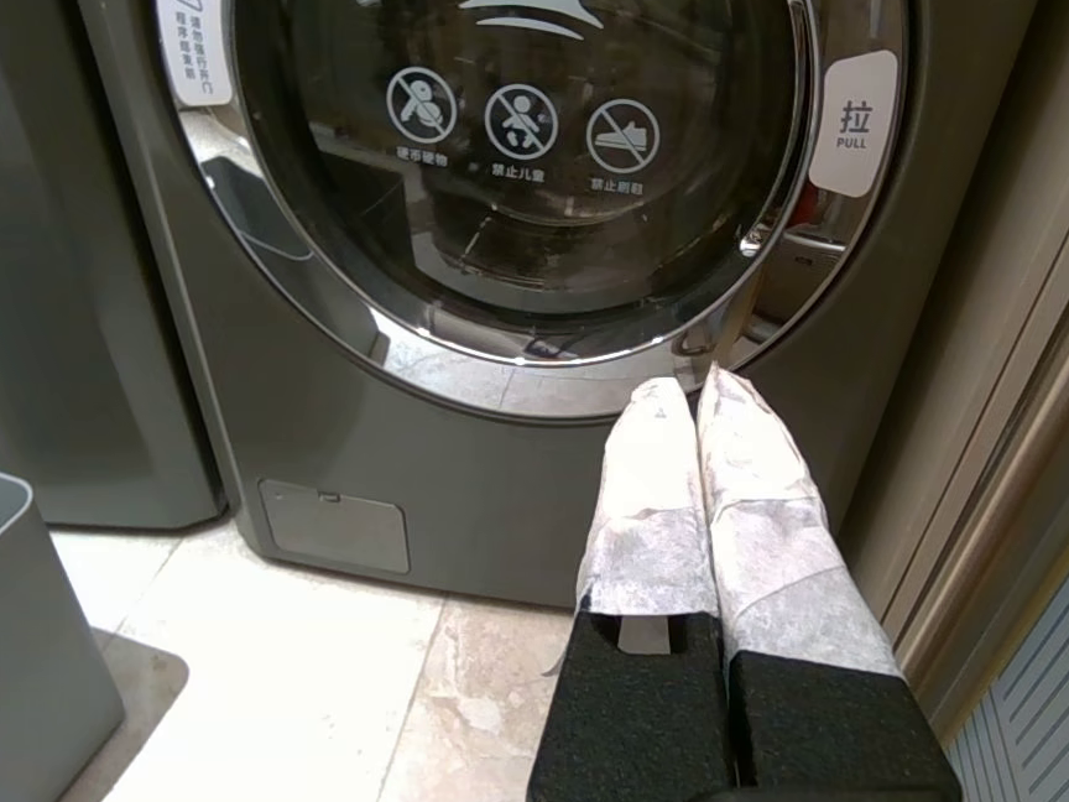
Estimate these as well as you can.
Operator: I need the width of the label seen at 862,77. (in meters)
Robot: 0.053 meters
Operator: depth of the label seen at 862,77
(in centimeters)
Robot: 55.5 centimeters
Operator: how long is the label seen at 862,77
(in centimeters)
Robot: 9.6 centimeters
